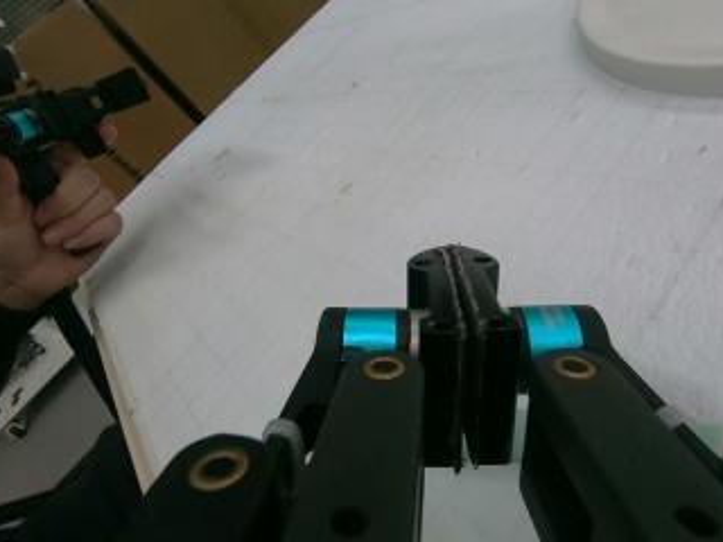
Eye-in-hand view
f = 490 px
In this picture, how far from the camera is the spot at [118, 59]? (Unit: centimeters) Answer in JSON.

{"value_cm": 179.6}

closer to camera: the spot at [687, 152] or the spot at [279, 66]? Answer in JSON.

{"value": "spot at [687, 152]"}

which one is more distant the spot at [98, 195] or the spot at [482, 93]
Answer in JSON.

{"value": "spot at [98, 195]"}

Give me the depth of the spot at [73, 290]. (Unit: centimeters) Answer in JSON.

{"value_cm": 45.0}

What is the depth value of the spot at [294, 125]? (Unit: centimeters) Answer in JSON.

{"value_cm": 41.0}

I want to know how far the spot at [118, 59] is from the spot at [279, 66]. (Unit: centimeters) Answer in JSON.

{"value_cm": 151.7}

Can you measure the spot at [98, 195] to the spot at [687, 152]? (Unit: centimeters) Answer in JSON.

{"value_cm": 38.0}

